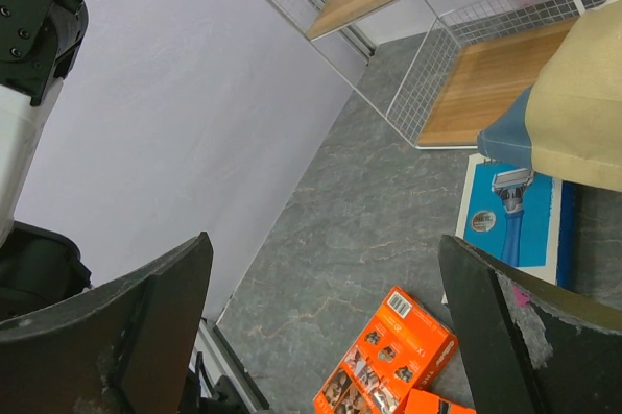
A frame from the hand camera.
what's the side-to-side gap from the fingers to the orange pack @ 402,348
[centimetres] Number only. Positive means right.
Answer:
8.0
How far in front of the end effector tip, along its axis, is the orange pack @ 402,348 in centimetres? Number only.
Answer:
7.2
